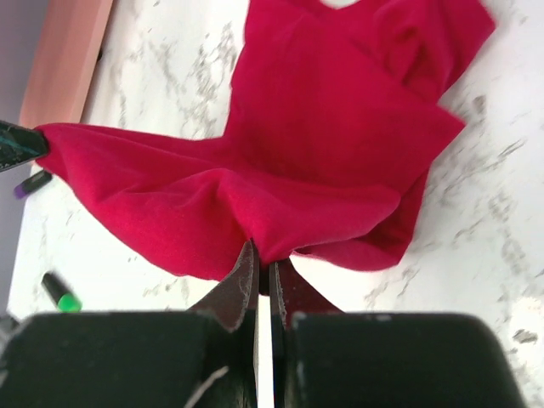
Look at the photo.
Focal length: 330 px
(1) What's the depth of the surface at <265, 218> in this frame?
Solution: Roughly 136 millimetres.
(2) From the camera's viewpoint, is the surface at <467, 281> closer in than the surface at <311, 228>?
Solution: no
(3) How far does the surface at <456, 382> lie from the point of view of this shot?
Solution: Roughly 30 millimetres from the viewpoint.
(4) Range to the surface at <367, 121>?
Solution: The camera is 266 millimetres from the surface at <367, 121>.
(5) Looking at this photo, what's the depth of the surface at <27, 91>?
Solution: Roughly 584 millimetres from the viewpoint.
